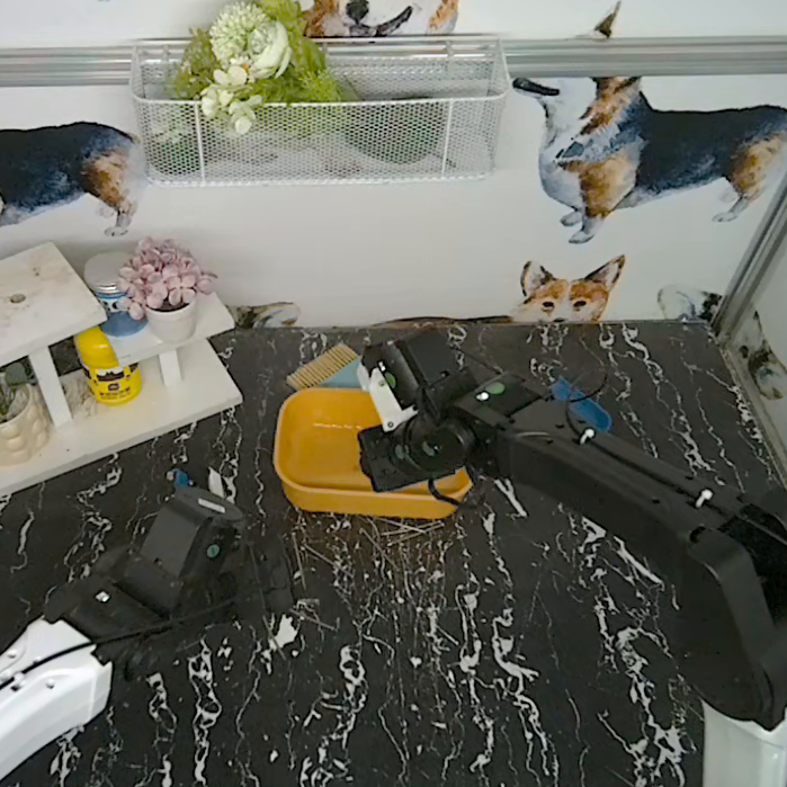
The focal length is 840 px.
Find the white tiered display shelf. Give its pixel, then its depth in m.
(54, 388), 1.060 m
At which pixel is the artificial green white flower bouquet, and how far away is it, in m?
(261, 51), 0.785 m
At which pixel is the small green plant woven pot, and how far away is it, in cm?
(11, 421), 102.8 cm
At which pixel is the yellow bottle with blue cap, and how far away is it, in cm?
(113, 383), 109.2 cm
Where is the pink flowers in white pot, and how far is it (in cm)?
(161, 285), 92.9 cm
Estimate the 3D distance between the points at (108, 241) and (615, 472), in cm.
78.0
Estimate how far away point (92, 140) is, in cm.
103.4
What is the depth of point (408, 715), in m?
0.878
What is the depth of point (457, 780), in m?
0.839
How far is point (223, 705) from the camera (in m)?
0.888
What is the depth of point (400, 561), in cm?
99.4
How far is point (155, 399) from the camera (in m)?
1.152
